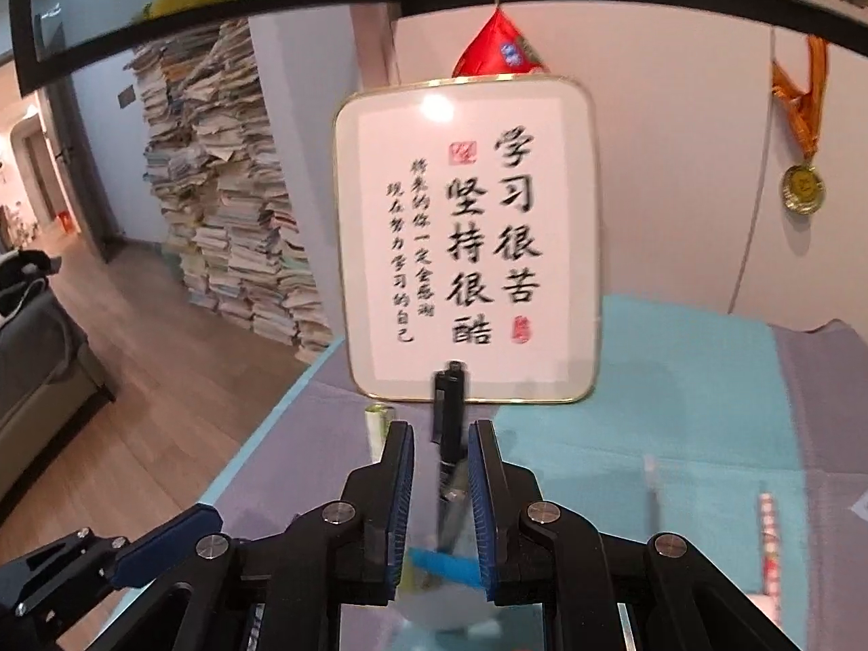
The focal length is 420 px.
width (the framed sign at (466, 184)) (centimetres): 19.1
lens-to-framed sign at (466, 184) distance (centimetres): 28.3
